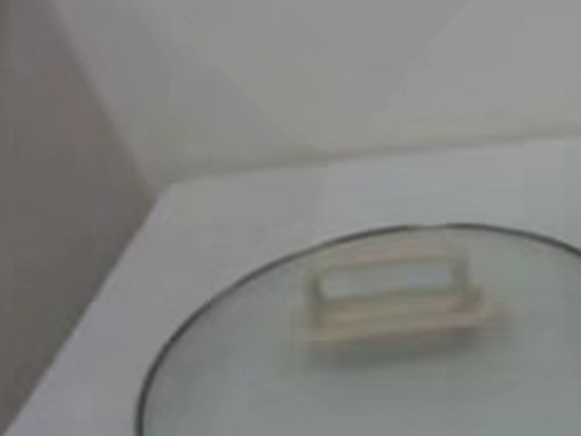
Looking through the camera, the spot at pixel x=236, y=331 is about 49.9 centimetres away.
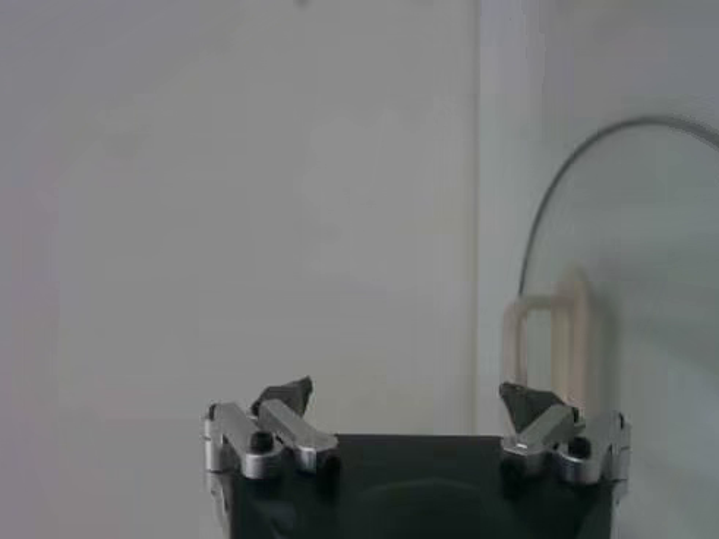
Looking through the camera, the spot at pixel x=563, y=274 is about 33.9 centimetres away.
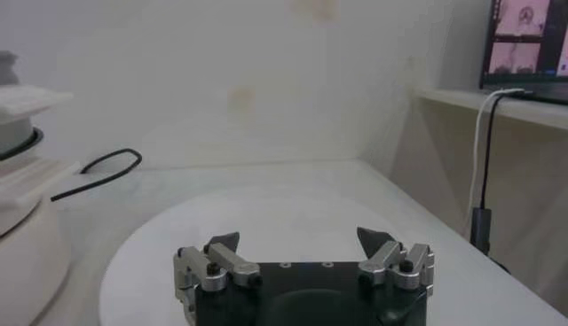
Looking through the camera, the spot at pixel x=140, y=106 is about 56.1 centimetres away.
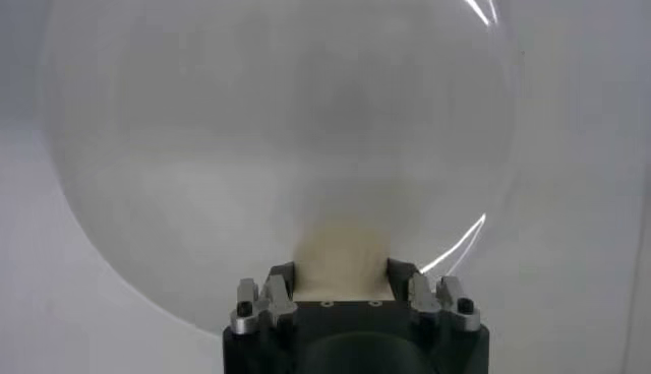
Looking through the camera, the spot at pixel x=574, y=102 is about 29.0 centimetres away.
